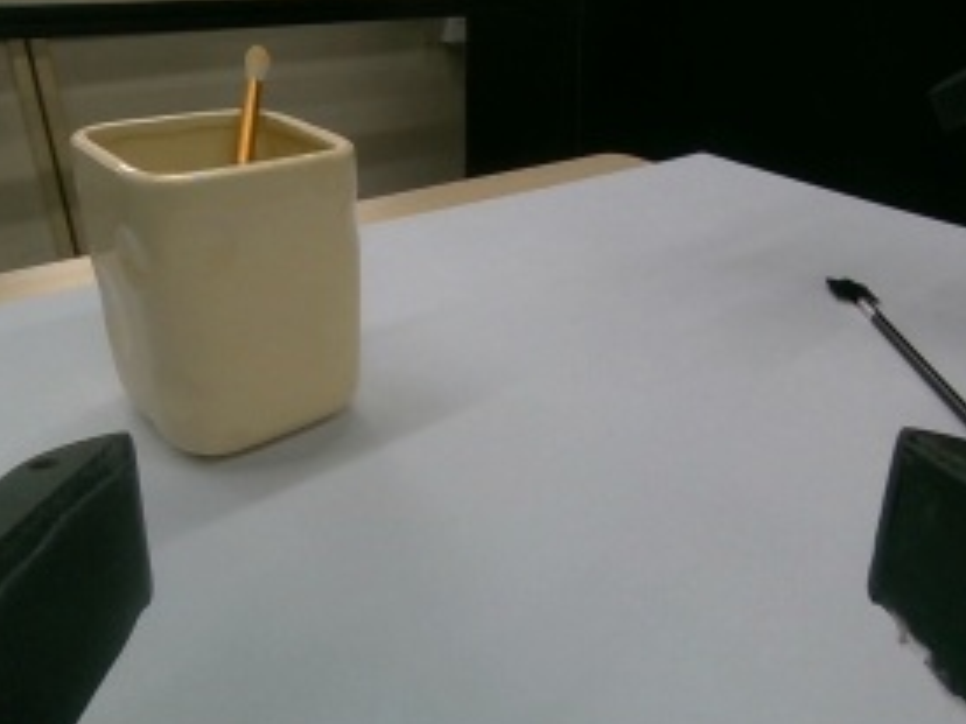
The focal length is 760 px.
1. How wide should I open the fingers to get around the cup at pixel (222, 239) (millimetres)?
About 95 mm
